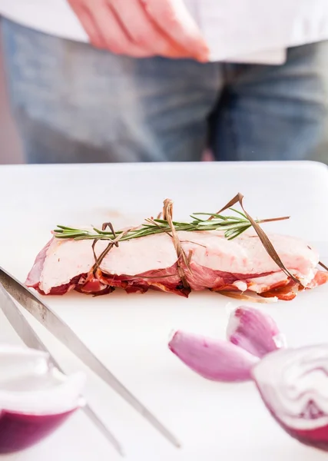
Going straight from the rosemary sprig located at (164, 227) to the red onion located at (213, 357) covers 12cm.
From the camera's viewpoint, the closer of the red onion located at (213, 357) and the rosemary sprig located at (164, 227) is the red onion.
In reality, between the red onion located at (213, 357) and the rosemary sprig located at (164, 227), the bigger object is the rosemary sprig.
